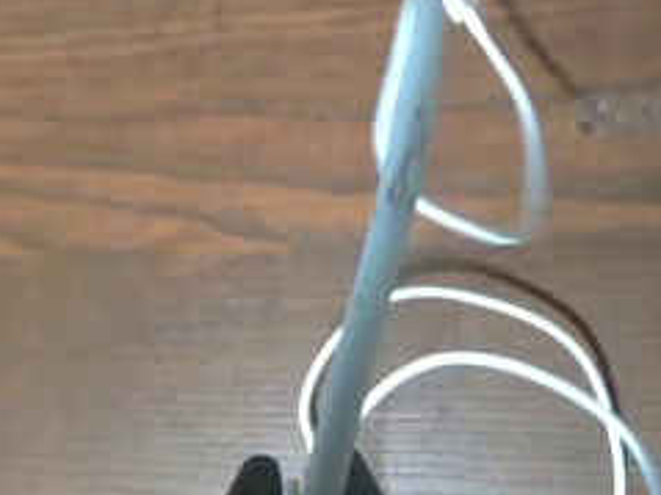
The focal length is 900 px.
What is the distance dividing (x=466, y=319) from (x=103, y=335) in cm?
13.7

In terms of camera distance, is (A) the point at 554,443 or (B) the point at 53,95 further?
(B) the point at 53,95

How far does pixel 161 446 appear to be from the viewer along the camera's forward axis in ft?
1.09

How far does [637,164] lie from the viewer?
0.967 feet

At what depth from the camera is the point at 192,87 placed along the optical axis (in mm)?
338

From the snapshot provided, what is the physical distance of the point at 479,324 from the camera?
0.30 m

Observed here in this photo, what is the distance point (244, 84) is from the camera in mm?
333

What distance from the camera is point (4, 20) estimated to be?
0.36 m

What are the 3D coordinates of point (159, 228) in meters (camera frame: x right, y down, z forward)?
(-0.065, -0.007, 0.338)

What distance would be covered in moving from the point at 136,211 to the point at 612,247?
17.2 centimetres

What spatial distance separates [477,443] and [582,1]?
15.2 centimetres

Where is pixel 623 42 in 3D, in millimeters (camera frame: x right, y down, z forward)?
(96, -67, 298)

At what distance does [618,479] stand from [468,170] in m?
0.11

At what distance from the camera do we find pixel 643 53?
297 millimetres

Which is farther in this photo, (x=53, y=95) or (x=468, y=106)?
(x=53, y=95)

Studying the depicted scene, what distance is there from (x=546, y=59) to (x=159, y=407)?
186 mm

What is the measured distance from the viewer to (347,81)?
32.2 centimetres

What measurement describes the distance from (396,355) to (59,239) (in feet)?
0.46

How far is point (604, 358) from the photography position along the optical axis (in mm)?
294

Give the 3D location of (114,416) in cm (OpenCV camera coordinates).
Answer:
(-8.2, 6.4, 33.8)

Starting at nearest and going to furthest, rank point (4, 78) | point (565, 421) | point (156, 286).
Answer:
point (565, 421)
point (156, 286)
point (4, 78)

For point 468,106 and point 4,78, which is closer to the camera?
point 468,106

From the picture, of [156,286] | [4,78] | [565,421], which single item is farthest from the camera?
[4,78]
